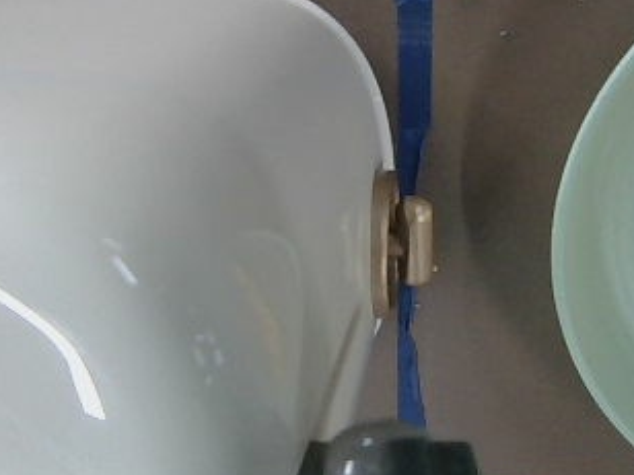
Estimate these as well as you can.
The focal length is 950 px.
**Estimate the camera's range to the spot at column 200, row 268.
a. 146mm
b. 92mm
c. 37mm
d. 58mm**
a. 146mm

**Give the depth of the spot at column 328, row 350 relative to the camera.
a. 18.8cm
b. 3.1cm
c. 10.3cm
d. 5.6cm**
a. 18.8cm

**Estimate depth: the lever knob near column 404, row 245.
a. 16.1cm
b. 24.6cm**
b. 24.6cm

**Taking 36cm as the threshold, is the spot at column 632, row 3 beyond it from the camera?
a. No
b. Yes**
a. No

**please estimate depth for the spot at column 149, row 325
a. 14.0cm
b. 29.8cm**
a. 14.0cm

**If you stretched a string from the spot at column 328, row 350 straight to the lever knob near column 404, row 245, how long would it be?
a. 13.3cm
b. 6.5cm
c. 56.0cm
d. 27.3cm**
b. 6.5cm

